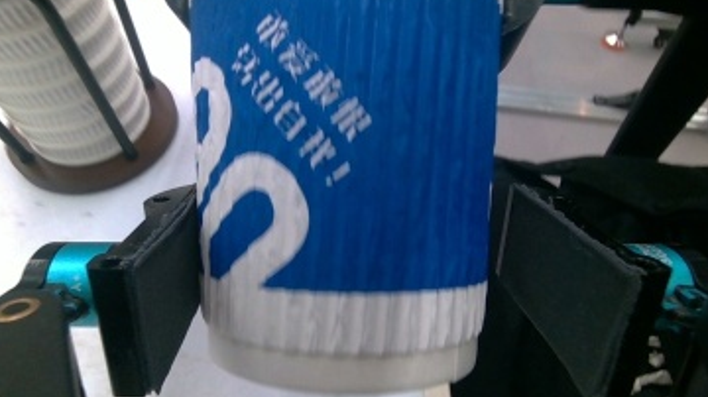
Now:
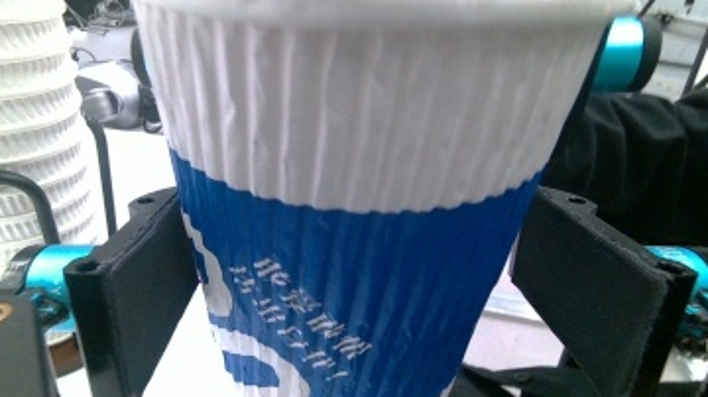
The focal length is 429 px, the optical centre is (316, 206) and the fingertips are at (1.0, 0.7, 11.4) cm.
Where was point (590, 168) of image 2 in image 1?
out of view
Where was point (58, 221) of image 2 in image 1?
[74, 31]
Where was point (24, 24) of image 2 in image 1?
out of view
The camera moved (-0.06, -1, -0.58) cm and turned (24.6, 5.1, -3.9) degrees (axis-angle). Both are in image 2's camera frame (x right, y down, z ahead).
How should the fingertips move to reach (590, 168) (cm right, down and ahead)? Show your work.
In image 1: out of view, so can't triangulate
Depth by eye ≈ 28.5 cm
Right of the camera ≈ 18.4 cm
Down from the camera ≈ -2.6 cm
Offset = (right, down, depth) − fingertips = (18.4, -2.6, 28.5) − (1.0, 0.7, 11.4) = (17.4, -3.3, 17.1) cm
Is that point where the fingertips would close? no
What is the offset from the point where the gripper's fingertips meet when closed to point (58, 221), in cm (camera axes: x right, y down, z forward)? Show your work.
In image 1: (74, 31)
Lens distortion: small, but there's too little parallax to triangulate reliably
Depth by eye ≈ 21.1 cm
Right of the camera ≈ -12.9 cm
Down from the camera ≈ 0.7 cm
Offset = (right, down, depth) − fingertips = (-12.9, 0.7, 21.1) − (1.0, 0.7, 11.4) = (-13.9, 0.0, 9.7) cm
Is that point where the fingertips would close? no
